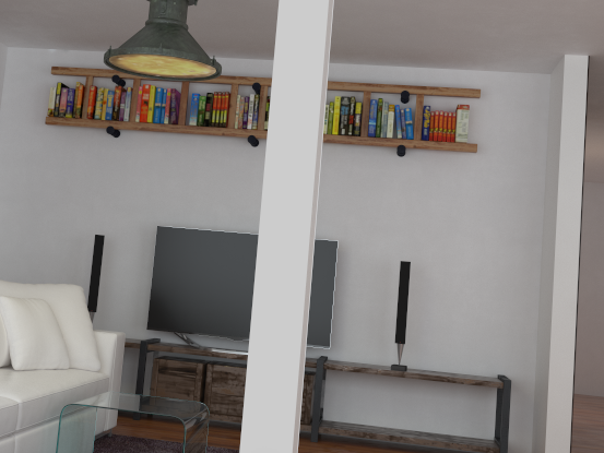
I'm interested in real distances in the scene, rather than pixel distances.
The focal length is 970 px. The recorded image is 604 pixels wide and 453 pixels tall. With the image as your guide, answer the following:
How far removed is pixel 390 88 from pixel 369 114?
229 millimetres

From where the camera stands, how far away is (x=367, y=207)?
261 inches

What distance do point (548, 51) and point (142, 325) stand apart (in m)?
3.22

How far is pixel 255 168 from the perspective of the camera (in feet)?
22.0

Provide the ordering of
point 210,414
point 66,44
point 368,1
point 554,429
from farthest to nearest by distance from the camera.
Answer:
1. point 66,44
2. point 210,414
3. point 554,429
4. point 368,1

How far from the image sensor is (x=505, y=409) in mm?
6087

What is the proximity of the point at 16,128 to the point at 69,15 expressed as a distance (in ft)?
4.26

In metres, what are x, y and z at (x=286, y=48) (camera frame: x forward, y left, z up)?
(1.66, 0.03, 0.31)

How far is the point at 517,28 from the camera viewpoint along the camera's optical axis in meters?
5.54

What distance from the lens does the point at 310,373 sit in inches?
251

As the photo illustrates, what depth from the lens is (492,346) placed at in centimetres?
649

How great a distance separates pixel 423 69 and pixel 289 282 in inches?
205

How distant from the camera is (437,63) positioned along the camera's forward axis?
651 cm

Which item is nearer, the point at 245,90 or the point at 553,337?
the point at 553,337

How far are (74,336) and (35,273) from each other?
1798 mm

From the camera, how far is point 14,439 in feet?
13.0

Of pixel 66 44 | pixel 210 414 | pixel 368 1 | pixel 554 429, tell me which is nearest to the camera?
pixel 368 1

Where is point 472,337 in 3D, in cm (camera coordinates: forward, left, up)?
(651, -110, -72)

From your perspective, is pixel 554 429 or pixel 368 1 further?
pixel 554 429

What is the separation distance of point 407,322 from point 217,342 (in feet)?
4.21

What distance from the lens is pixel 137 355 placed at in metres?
6.70

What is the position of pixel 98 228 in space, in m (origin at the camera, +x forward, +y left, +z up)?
(6.78, 1.44, -0.02)
